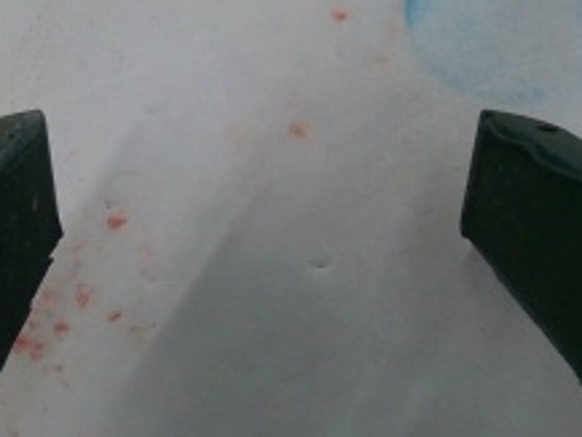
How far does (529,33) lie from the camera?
0.121 meters

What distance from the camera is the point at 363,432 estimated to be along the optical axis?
10.7 cm

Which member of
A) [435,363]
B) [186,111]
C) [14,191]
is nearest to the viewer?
[14,191]

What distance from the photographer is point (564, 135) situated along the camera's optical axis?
8.9 centimetres

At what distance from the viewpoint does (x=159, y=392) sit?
0.117m

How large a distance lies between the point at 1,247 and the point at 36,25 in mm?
94

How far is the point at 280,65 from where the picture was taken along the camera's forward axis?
0.131 meters

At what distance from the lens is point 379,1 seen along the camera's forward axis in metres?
0.131

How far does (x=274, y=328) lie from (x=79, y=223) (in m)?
0.052

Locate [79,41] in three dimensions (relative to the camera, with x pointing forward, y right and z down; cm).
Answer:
(14.7, -5.6, -4.7)

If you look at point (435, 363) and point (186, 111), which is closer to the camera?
point (435, 363)

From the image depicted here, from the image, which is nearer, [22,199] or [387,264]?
[22,199]

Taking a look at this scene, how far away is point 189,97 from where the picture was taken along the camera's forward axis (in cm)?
13.4

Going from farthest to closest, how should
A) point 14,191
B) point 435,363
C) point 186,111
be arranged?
point 186,111 → point 435,363 → point 14,191

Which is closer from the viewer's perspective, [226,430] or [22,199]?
[22,199]

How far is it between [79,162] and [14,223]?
51 mm

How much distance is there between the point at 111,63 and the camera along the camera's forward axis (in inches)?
5.60

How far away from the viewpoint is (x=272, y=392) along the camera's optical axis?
11.2cm

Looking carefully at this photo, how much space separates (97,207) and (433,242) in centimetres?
7.4

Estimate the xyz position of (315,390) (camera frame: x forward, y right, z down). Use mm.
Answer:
(111, 4, 32)

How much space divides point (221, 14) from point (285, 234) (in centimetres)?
5.8

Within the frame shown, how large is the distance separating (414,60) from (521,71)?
21mm

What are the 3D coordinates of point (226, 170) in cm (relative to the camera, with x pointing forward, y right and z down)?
(12.7, -1.4, -1.1)
